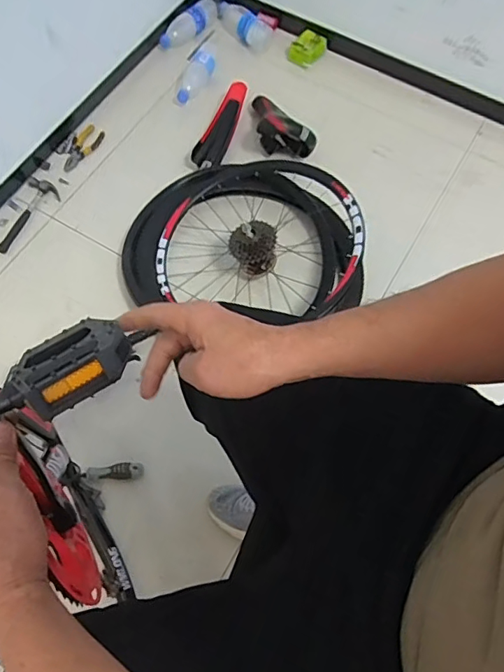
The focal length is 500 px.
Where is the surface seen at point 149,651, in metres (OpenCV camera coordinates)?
(-0.101, 0.304, 0.428)

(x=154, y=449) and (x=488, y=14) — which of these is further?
(x=488, y=14)

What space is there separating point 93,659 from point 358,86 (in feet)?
5.416

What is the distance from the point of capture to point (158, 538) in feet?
3.116

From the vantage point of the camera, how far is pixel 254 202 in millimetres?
1338

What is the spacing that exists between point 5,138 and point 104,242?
0.475 metres

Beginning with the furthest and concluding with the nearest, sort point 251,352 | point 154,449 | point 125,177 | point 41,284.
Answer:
1. point 125,177
2. point 41,284
3. point 154,449
4. point 251,352

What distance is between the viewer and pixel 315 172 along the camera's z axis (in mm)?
1243

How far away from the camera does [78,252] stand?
1.211 meters

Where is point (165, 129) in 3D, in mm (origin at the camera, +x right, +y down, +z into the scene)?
(-264, -554, 1450)

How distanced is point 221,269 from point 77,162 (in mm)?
506

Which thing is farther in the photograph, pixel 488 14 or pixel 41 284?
pixel 488 14

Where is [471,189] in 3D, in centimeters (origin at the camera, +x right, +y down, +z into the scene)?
(54.3, -35.8, 149.3)

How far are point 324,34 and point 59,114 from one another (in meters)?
0.803

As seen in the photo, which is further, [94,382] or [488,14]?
[488,14]

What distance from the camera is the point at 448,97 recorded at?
5.292 feet

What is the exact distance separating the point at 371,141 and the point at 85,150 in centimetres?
76.4

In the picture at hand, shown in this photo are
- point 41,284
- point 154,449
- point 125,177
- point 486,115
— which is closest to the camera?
point 154,449

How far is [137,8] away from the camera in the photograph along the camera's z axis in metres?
1.480

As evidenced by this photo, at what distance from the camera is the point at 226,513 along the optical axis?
914 millimetres

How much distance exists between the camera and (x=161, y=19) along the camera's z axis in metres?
1.547

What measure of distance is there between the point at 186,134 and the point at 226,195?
29.1cm

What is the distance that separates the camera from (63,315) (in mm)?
1153
